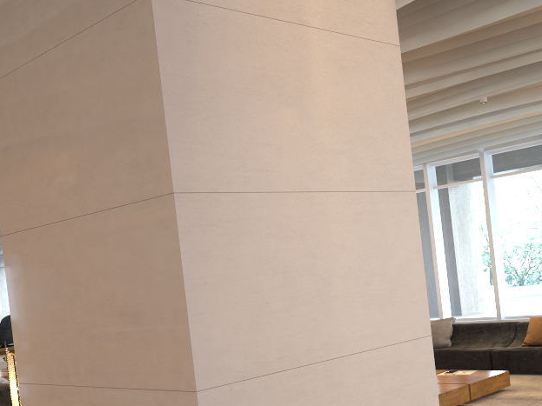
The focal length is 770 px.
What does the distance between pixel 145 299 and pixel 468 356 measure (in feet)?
25.5

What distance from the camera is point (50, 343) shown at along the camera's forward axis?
121 inches

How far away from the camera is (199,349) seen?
2.43 m

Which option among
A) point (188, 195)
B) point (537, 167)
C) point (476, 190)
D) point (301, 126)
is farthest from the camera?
point (476, 190)

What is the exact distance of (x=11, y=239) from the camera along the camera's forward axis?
10.8 feet

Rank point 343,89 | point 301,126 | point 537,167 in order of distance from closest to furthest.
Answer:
point 301,126 < point 343,89 < point 537,167

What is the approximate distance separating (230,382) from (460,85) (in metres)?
7.84

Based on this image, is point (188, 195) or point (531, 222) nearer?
point (188, 195)

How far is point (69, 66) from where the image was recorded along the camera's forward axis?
114 inches

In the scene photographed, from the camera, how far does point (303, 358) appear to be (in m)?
2.72

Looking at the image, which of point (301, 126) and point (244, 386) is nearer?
point (244, 386)

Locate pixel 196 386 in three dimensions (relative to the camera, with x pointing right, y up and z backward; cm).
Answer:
(-23, -57, -240)

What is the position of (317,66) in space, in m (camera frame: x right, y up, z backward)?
(0.18, 0.51, -2.98)

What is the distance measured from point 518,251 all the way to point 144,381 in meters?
13.0

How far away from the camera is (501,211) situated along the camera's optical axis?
14.8 meters

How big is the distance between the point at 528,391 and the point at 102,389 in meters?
6.31

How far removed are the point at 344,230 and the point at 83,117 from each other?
3.36 ft

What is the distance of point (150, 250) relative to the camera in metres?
2.56

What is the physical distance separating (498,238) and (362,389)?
12.6 meters

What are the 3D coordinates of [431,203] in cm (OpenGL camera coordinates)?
(331, -1, -1581)

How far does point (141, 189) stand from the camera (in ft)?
8.47

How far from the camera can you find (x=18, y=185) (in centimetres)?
323
